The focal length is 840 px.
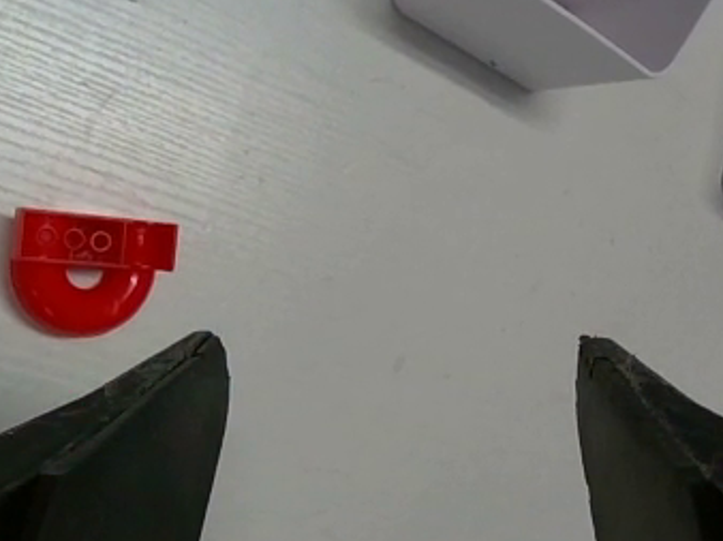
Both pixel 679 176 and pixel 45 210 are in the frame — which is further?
pixel 679 176

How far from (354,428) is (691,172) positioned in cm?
24.2

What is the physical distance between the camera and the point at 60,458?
0.091 meters

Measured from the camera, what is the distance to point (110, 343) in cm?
29.0

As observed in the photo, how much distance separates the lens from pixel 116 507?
10.1cm

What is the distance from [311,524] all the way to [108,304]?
12.2 centimetres

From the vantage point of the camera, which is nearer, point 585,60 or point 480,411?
point 585,60

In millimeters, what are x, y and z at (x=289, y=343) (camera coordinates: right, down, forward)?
(-27, 28, 326)

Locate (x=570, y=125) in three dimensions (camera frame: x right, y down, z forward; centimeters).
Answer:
(10.0, -7.0, 39.6)

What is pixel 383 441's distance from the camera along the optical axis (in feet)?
1.152

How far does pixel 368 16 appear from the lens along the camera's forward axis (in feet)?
1.099

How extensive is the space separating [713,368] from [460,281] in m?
0.193

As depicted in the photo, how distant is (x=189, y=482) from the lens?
0.129 meters

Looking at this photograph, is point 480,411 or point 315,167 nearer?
point 315,167

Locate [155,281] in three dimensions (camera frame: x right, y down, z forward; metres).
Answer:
(-0.071, 0.004, 0.297)

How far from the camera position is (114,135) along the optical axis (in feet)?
0.941

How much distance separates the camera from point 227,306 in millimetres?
312

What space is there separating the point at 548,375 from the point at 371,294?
0.360 feet

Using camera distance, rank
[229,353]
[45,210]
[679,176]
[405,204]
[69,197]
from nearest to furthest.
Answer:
[45,210] → [69,197] → [229,353] → [405,204] → [679,176]

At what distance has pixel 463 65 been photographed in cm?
36.1

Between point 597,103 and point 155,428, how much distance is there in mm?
341

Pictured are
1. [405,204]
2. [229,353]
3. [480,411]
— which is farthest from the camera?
[480,411]

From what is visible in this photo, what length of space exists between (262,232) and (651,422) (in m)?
0.233
